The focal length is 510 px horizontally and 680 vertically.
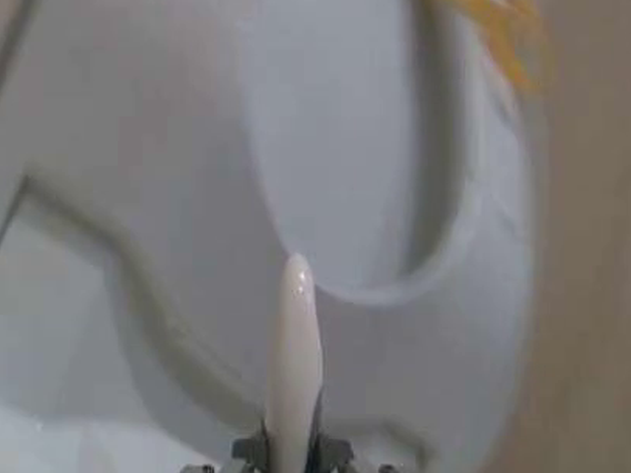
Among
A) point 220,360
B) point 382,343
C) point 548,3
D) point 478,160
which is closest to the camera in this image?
point 220,360

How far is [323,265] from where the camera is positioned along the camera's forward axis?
376mm

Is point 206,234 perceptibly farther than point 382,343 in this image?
No

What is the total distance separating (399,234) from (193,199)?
7.59 inches

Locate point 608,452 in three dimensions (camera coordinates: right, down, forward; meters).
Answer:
(0.333, 0.186, 0.593)

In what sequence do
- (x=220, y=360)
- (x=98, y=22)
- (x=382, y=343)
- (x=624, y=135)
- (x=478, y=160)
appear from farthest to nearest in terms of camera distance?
(x=624, y=135) > (x=478, y=160) > (x=382, y=343) > (x=220, y=360) > (x=98, y=22)

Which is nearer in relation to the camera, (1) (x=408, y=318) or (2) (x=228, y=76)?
(2) (x=228, y=76)

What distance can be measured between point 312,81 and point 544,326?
490 mm

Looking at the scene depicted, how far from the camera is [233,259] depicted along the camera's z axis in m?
0.278

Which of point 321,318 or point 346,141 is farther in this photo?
point 346,141

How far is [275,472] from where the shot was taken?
6.68 inches

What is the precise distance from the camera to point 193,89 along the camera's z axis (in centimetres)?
26.2

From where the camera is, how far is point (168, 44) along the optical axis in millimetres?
256

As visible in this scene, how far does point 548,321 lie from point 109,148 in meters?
0.638

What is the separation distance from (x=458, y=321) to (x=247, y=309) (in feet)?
0.544

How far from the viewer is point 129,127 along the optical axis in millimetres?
249

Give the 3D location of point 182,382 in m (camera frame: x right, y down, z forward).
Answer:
(-0.080, 0.065, 0.290)

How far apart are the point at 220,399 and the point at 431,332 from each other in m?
0.153

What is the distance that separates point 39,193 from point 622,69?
821 mm

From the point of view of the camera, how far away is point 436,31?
0.449 meters

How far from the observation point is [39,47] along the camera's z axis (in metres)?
0.230

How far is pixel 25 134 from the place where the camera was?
0.231 m

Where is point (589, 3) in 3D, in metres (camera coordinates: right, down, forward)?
(0.443, -0.282, 0.893)
